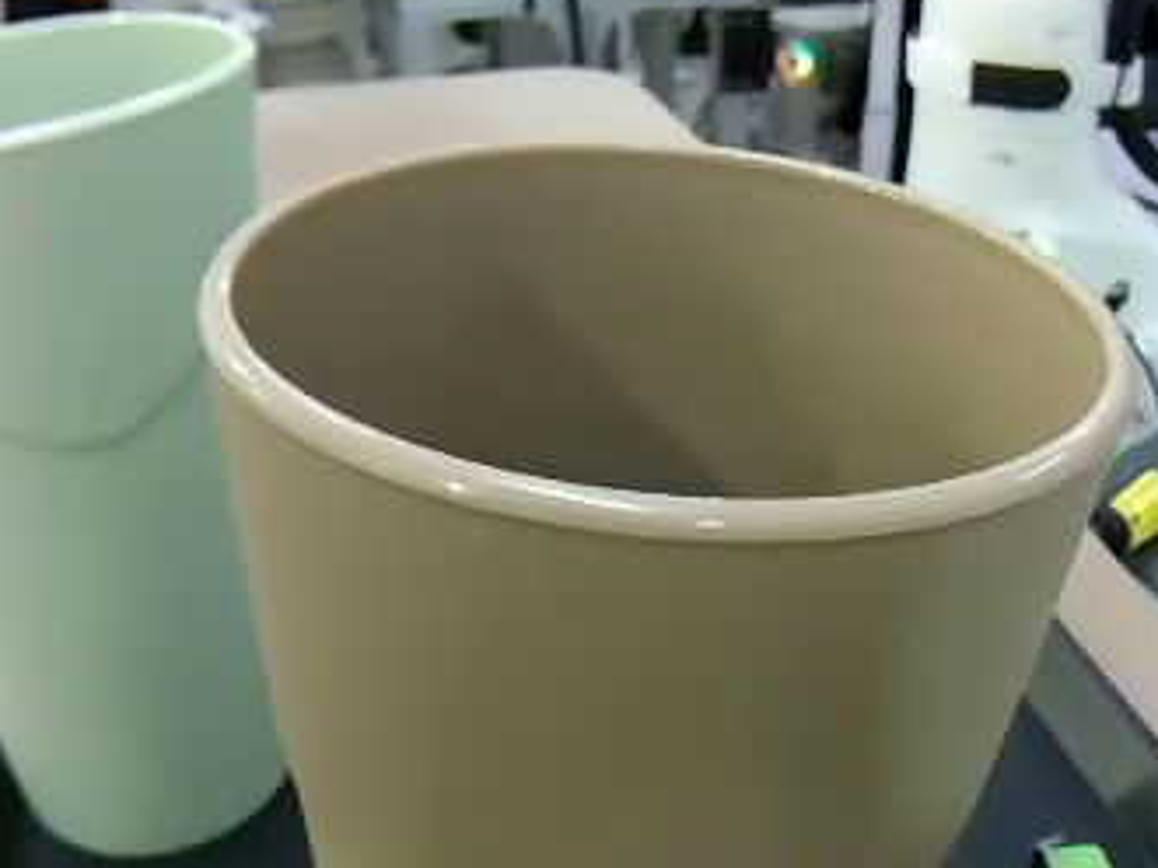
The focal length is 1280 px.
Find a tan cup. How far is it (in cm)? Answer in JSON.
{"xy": [676, 782], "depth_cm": 9.0}
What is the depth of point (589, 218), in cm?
12.7
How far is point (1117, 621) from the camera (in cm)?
32.0
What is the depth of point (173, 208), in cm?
18.2
